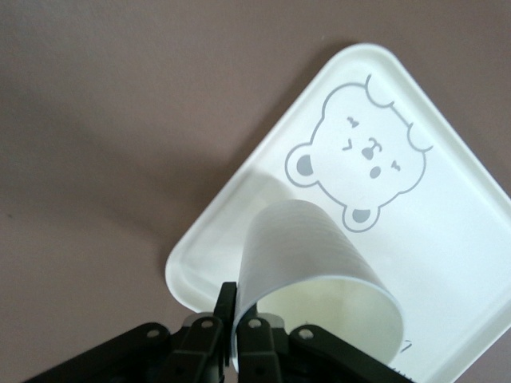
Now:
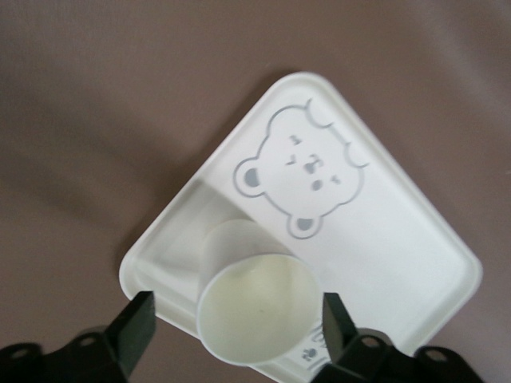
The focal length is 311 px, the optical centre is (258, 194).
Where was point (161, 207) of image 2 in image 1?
[207, 199]
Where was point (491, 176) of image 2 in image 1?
out of view
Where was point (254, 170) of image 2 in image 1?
[307, 157]
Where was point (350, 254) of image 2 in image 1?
[409, 247]
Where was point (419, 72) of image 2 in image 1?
[494, 38]
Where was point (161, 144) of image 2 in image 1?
[207, 130]
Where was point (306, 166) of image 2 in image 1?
[363, 151]
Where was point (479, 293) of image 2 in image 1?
out of view
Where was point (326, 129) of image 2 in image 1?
[387, 109]
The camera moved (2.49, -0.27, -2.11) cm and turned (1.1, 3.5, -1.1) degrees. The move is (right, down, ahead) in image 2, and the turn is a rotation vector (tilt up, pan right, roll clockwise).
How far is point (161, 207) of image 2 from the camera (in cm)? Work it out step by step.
Match in image 1: (207, 199)
Lens distortion: small
Corrected for the turn = (207, 199) rotated by (-1.1, -3.5, 1.1) degrees = (187, 204)
Disparity in x = 187 − 161 = 26 px
Pixels from centre = 187 − 258 = -71 px
Depth = (focal length × move right − pixels from centre × move ahead) ÷ disparity = (311 × 2.49 − (-71) × (-2.11)) ÷ 26 = (774.39 − 149.81) ÷ 26 = 624.58 ÷ 26 = 24.0 cm
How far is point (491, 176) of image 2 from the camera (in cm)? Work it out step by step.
Match in image 1: out of view, so can't triangulate
Depth ≈ 30.6 cm
